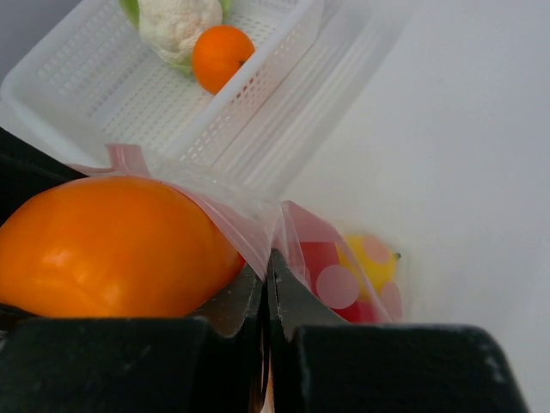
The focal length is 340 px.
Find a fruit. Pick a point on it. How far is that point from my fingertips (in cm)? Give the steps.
Where the fingertips would meet: at (266, 255), depth: about 14.9 cm
Fruit: at (222, 49), depth: about 36.5 cm
Ahead = object depth - fingertip depth = 36.5 - 14.9 = 21.6 cm
Right of the fingertips: about -5.4 cm
Down from the fingertips: about -19.4 cm
Straight-line distance = sqrt(ahead^2 + right^2 + down^2) = sqrt(21.6^2 + (-5.4)^2 + (-19.4)^2) = 29.5 cm
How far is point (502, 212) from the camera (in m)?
0.309
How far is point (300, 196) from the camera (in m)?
0.360
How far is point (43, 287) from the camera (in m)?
0.086
